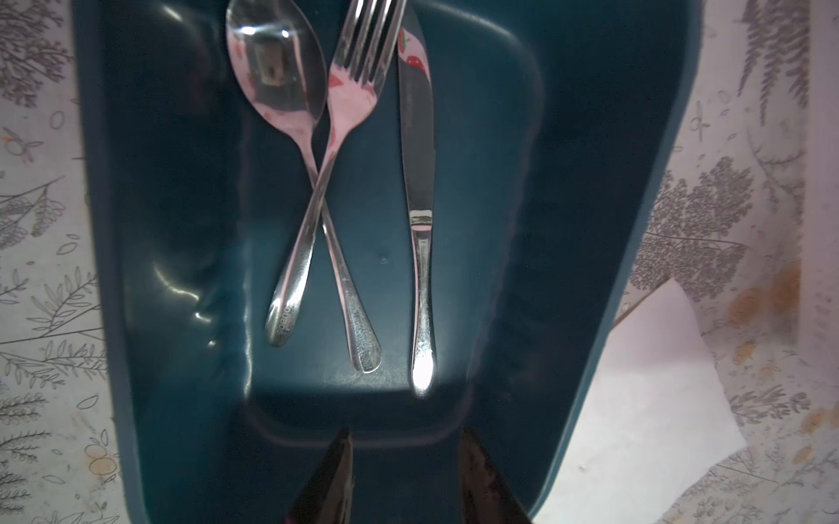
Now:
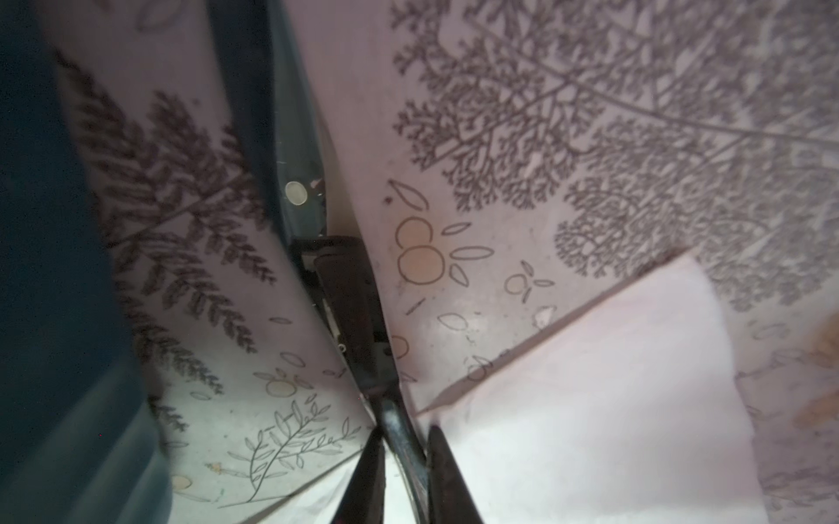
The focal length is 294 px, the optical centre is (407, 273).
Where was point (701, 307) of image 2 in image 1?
[681, 301]
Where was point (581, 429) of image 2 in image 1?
[642, 364]
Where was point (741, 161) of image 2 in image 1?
[683, 247]
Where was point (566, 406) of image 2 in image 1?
[634, 351]
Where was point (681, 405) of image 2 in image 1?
[682, 349]
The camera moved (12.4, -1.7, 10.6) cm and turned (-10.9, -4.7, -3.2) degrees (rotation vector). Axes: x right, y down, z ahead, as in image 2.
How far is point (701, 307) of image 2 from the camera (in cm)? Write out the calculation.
Same point in image 1: (681, 301)
Lens distortion: small
Corrected for the turn = (681, 301) rotated by (10.9, 4.7, 3.2) degrees = (728, 262)
Parallax in y = 262 - 307 = -45 px
Pixels from centre = 262 - 273 = -11 px
Depth = (focal length * move down - pixels from centre * move ahead) / parallax = (294 * (-1.7) - (-11) * 10.6) / (-45) = (-499.8 - (-116.6)) / (-45) = -383.2 / (-45) = 8.5 cm
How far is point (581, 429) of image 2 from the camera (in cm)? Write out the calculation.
Same point in image 1: (642, 364)
Lens distortion: small, but non-square pixels can throw off triangulation
Estimated depth ~ 9.7 cm
